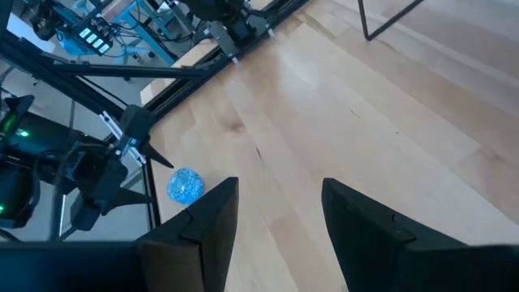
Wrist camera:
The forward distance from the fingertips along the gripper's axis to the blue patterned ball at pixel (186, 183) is 0.31 m.
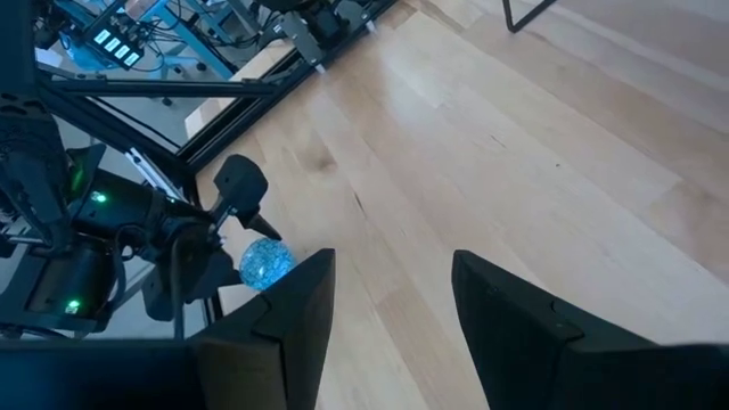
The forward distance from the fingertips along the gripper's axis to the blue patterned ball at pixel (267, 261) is 0.26 m.
